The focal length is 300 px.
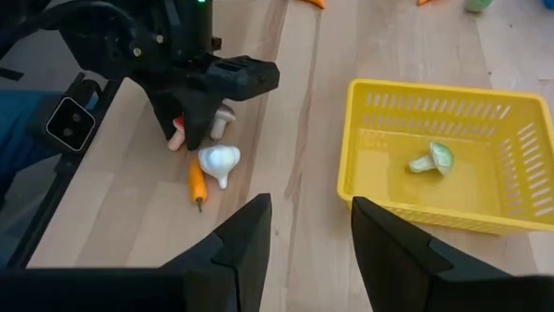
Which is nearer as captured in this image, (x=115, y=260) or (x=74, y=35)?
(x=74, y=35)

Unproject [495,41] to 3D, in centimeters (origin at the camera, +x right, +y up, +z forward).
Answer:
(25.0, 13.1, 33.7)

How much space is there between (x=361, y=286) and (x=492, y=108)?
7.17 inches

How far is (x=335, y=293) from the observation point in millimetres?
233

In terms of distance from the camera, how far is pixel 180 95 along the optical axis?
0.811 feet

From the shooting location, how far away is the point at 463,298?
1.99 inches

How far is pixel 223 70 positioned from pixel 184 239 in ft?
0.490

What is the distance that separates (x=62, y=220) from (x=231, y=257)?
30.1 cm

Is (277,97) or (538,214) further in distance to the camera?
(277,97)

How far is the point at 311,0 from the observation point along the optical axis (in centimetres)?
40.1

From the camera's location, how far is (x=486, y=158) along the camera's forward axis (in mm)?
267

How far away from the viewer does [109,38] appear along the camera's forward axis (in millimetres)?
195

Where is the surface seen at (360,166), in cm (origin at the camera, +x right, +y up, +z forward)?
(7.7, -1.0, 27.8)

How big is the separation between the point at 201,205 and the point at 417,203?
7.51 inches

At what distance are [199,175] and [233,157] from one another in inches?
1.51

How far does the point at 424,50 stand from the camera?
34.2cm

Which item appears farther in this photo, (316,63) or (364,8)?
(364,8)

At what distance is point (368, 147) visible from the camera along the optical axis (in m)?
0.287

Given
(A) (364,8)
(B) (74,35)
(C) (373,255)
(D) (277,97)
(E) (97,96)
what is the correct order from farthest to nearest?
(A) (364,8) > (E) (97,96) > (D) (277,97) > (B) (74,35) > (C) (373,255)

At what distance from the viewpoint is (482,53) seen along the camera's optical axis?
0.331m

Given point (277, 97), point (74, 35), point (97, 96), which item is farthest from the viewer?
point (97, 96)

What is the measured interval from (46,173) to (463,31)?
1.609 ft

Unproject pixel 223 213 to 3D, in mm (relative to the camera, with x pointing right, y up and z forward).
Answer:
(-48, -52, 275)
